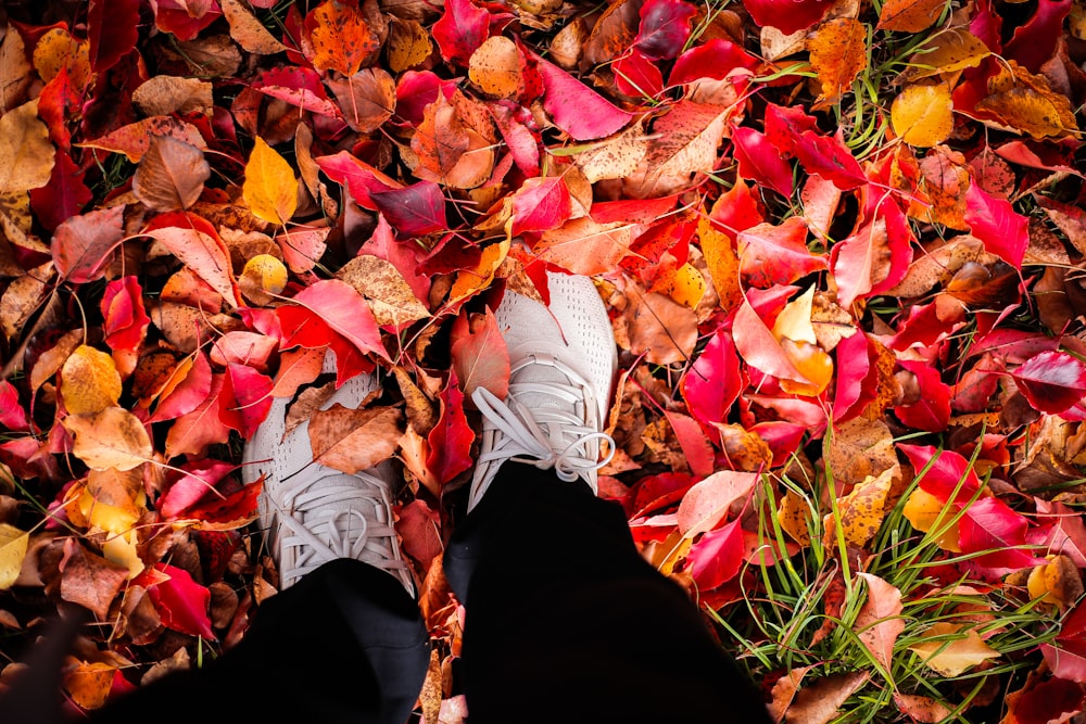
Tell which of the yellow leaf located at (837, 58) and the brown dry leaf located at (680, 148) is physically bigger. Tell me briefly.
Looks like the brown dry leaf.

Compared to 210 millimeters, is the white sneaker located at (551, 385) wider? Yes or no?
no

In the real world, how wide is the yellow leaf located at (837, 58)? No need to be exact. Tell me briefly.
My estimate is 45 millimeters.

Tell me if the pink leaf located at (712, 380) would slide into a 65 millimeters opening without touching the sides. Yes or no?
yes

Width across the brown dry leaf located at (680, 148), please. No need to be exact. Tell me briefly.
Something like 54 millimeters.

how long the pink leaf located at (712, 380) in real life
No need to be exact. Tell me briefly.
Probably 73 millimeters.

